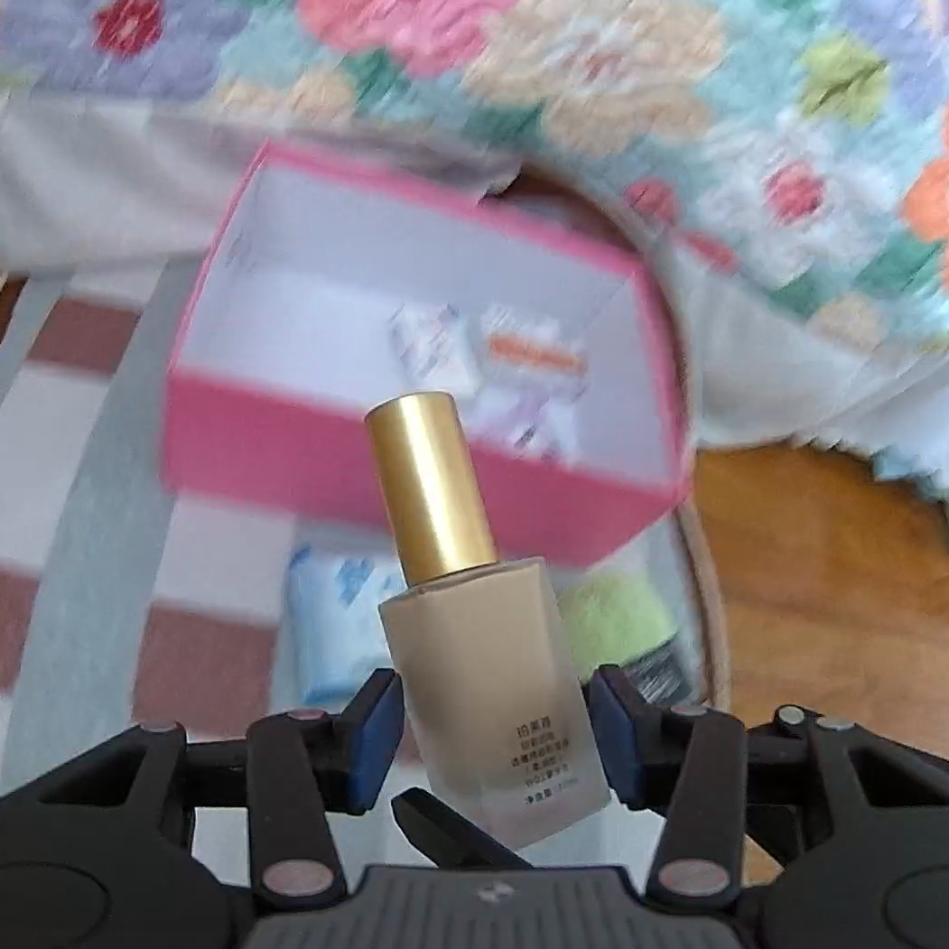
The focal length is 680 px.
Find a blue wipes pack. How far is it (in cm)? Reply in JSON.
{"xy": [330, 618], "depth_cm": 34.2}
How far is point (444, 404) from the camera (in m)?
0.162
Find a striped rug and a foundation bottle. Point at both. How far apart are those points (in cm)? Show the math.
Striped rug: pixel (34, 547), depth ≈ 30.1 cm
Foundation bottle: pixel (485, 683), depth ≈ 13.9 cm
Gap in the image plane ≈ 24.3 cm
Depth gap = 30.1 − 13.9 = 16.2 cm
Straight-line distance = √(gap in the image plane² + depth gap²) = √(24.3² + 16.2²) = 29.2 cm
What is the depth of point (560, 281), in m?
0.471
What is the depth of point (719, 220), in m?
0.422
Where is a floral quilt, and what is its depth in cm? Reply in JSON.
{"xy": [756, 105], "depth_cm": 33.9}
